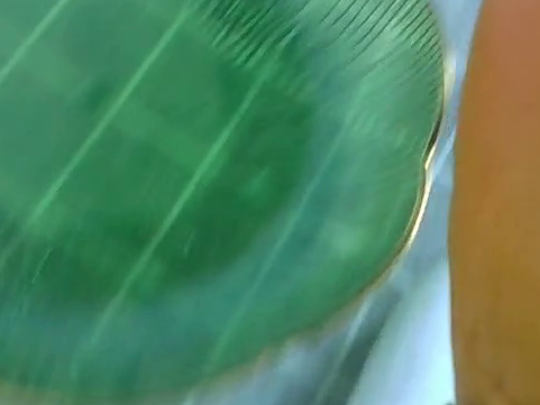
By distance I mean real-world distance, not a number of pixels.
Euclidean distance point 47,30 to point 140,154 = 63 mm
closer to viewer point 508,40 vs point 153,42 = point 508,40
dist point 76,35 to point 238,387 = 154 mm
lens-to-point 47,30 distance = 405 mm
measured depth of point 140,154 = 387 mm
